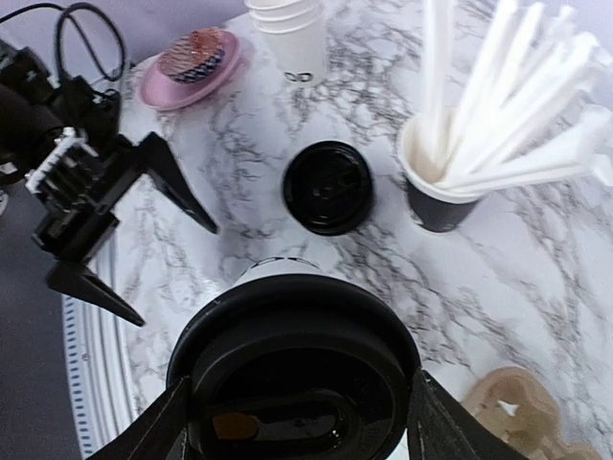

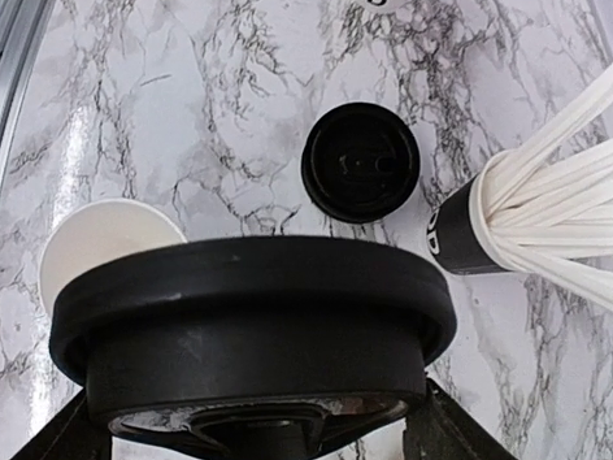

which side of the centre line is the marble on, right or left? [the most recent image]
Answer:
left
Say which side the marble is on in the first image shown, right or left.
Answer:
right
